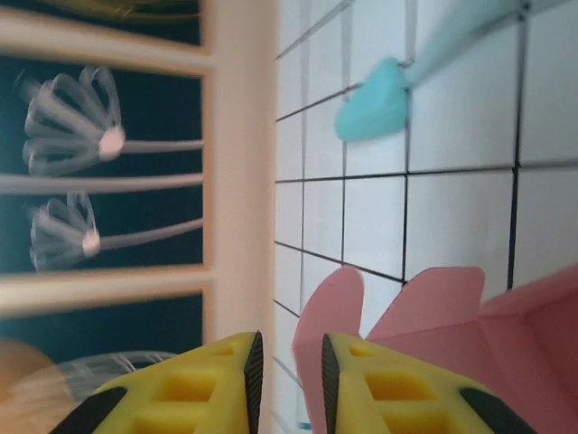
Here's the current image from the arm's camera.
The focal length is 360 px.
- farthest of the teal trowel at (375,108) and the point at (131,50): The point at (131,50)
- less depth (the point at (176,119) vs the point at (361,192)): The point at (361,192)
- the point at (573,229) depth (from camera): 20.8 cm
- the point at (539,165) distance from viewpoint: 22.3 cm
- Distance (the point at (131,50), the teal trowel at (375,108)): 39.3 cm
